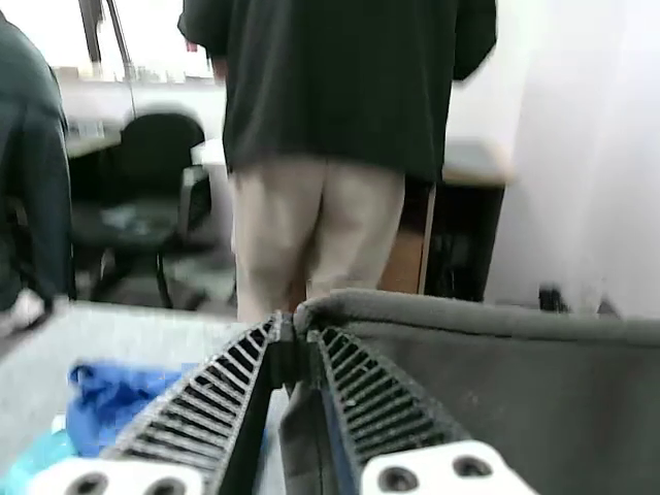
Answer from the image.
lens-to-person @ (340,155) distance ... 72.0 cm
the surface at (124,198) depth ... 183.7 cm
shallower of the surface at (575,161) and the surface at (353,45) ... The surface at (353,45)
camera depth of the surface at (647,150) ... 105.9 cm
the surface at (552,158) vs the surface at (240,98) depth delta ... 63.4 cm
distance between the surface at (124,198) and the person @ (340,155) ... 137.0 cm
